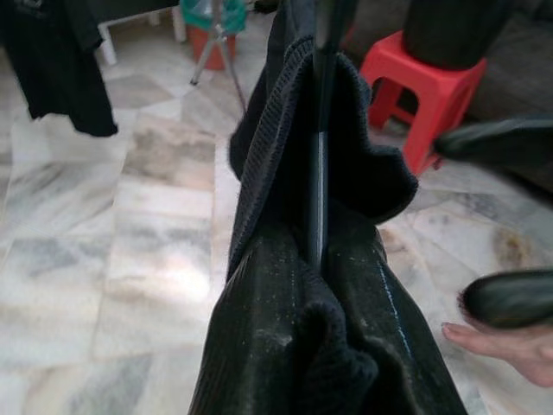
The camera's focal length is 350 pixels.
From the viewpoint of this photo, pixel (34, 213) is 40.3 inches away.
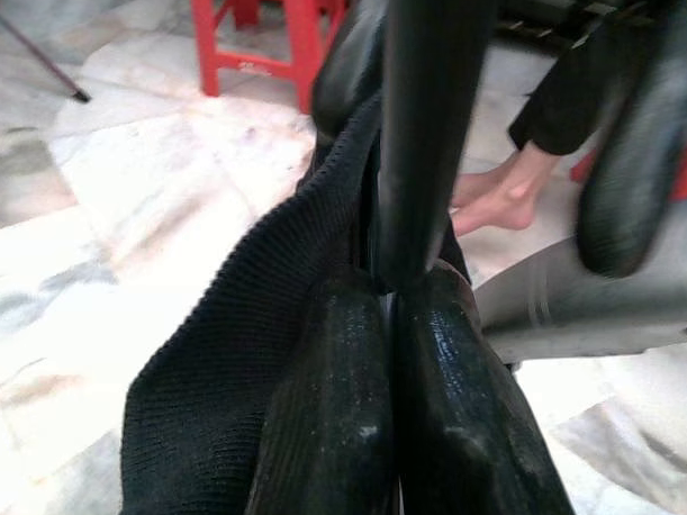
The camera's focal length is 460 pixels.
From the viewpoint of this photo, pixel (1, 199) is 40.4 inches away.
